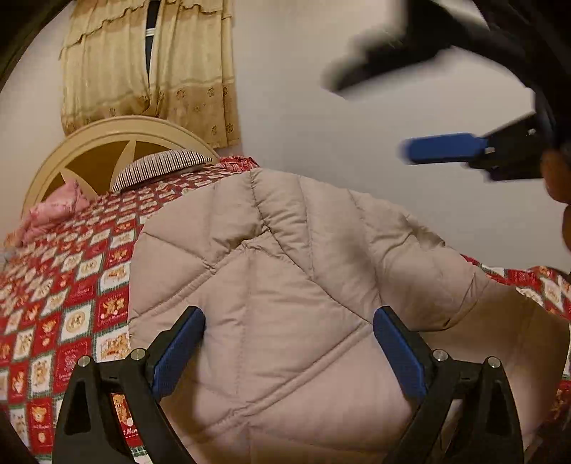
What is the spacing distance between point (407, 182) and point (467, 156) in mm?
1165

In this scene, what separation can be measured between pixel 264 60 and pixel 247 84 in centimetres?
30.3

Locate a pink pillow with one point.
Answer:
[57,211]

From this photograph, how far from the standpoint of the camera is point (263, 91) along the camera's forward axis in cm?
154.1

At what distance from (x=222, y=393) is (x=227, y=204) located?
0.12m

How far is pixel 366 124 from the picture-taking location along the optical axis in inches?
43.59

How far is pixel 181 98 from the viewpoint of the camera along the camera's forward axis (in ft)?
3.98

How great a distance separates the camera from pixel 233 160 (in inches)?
60.27

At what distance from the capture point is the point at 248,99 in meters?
1.52

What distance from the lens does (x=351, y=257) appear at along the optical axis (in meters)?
0.13

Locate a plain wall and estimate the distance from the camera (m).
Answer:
(357, 142), 1.226 m

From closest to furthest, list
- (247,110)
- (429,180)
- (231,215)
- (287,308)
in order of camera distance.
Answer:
(287,308), (231,215), (429,180), (247,110)

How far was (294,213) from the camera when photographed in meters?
0.14

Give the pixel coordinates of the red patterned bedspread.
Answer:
[71,285]

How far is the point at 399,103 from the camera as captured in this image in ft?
2.87

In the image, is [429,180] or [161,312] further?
[429,180]

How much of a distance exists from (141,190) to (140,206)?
14.89 inches

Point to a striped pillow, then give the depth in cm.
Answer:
[160,167], 106.9 cm

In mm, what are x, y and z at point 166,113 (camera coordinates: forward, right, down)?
(1221, -887, -973)

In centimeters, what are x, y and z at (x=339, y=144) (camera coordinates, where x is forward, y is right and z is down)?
(134.7, 34.5, -68.5)

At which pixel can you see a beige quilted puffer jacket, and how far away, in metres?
(293, 285), 0.120 metres

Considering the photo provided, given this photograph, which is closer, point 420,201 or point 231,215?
point 231,215
